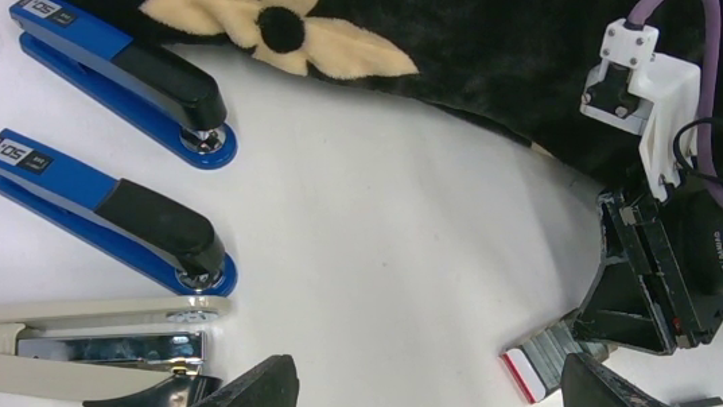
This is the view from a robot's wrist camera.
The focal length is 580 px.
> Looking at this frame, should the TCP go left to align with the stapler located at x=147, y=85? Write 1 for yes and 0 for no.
1
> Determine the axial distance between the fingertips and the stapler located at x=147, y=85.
Roughly 23 cm.
